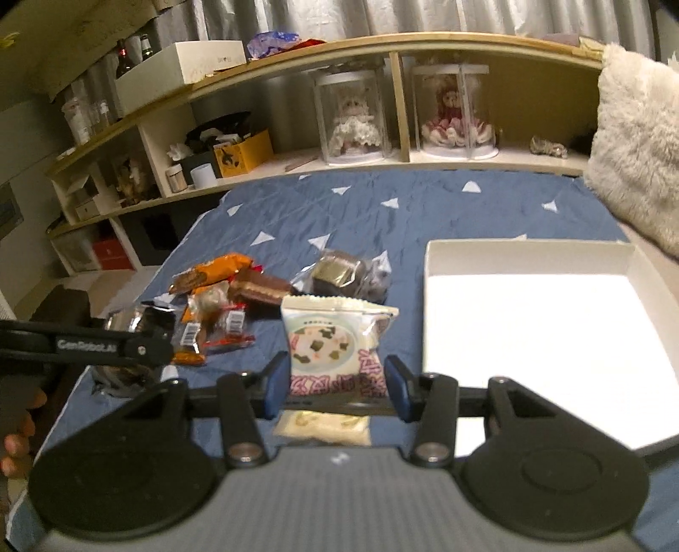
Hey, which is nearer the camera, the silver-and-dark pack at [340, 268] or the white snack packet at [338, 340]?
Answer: white snack packet
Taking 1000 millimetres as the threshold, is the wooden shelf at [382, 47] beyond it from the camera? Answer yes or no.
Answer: No.
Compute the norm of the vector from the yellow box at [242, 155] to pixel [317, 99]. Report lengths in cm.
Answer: 27.0
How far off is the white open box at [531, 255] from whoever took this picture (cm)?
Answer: 35.0
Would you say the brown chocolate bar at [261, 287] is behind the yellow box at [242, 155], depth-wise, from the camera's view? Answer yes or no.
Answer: No.
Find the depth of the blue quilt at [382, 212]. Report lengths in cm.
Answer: 51.0
